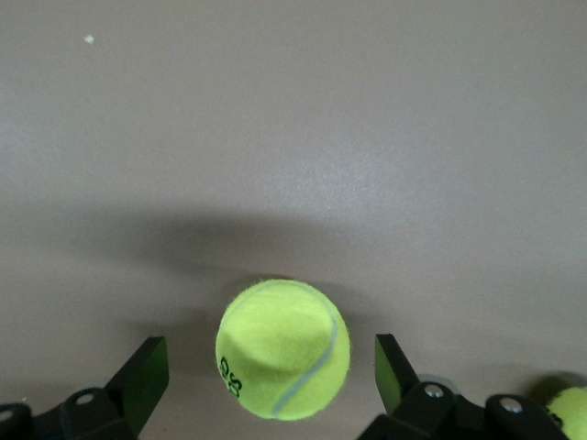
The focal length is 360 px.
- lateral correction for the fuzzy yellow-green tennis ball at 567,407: Right 16 centimetres
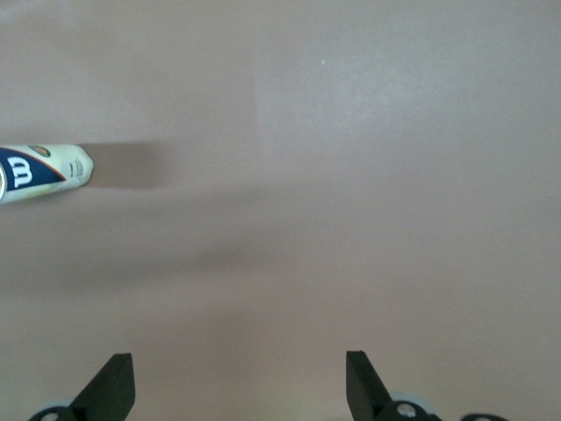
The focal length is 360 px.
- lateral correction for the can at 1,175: Left 31 centimetres
